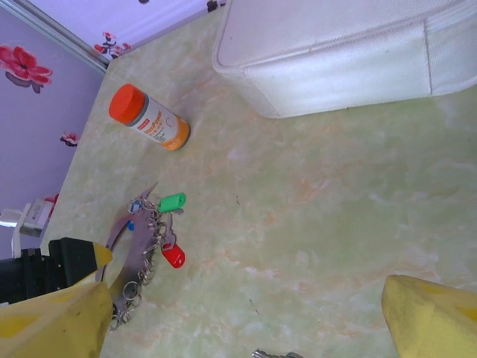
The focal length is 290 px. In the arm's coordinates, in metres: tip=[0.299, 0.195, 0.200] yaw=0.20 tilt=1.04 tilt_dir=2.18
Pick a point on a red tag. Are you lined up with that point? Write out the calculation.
Red tag: pixel (174, 255)
Where the gripper would land if lowered vertically: (378, 313)
Offset right in the image ≈ -0.231 m
Offset up in the image ≈ 0.078 m
Image right, in the arm's axes = (cos(yaw), sin(yaw)) = (cos(0.20), sin(0.20)) = (0.980, 0.199)
Image up, in the arm's axes = (-sin(yaw), cos(yaw)) = (-0.199, 0.980)
Move = offset right × image right + offset up × image up = -0.231 × (0.980, 0.199) + 0.078 × (-0.199, 0.980) = (-0.242, 0.030) m
Goal = tip + move = (0.299, 0.195) + (-0.242, 0.030) = (0.057, 0.225) m
Length of the move = √((-0.242)² + 0.030²) = 0.244 m
Lined up (within 0.02 m)? 0.244 ≥ 0.02, so no
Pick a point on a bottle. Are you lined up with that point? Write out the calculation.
Bottle: pixel (133, 108)
Where the gripper would land if lowered vertically: (378, 313)
Offset right in the image ≈ -0.219 m
Offset up in the image ≈ 0.243 m
Image right, in the arm's axes = (cos(yaw), sin(yaw)) = (cos(0.20), sin(0.20)) = (0.980, 0.199)
Image up, in the arm's axes = (-sin(yaw), cos(yaw)) = (-0.199, 0.980)
Move = offset right × image right + offset up × image up = -0.219 × (0.980, 0.199) + 0.243 × (-0.199, 0.980) = (-0.263, 0.195) m
Goal = tip + move = (0.299, 0.195) + (-0.263, 0.195) = (0.036, 0.390) m
Length of the move = √((-0.263)² + 0.195²) = 0.327 m
Lined up (within 0.02 m)? 0.327 ≥ 0.02, so no
